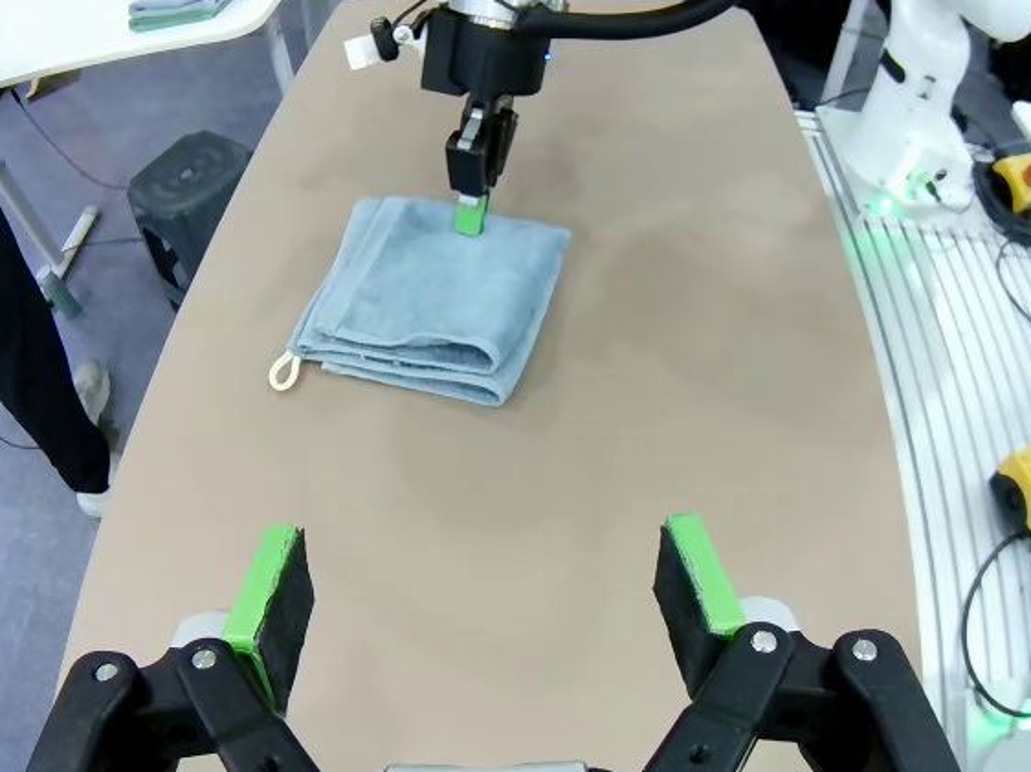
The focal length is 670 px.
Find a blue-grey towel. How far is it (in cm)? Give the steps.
Position in the image: (430, 308)
Edges: (329, 273), (542, 322)
Apparent size = √((542 − 329)² + (322 − 273)²) = 219 px
Real size ≈ 18.2 cm
Depth = focal length × real size / apparent size = 670 × 18.2 / 219 = 55.7 cm
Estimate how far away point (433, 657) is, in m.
0.384
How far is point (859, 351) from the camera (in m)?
0.490
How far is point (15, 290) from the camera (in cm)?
90.8
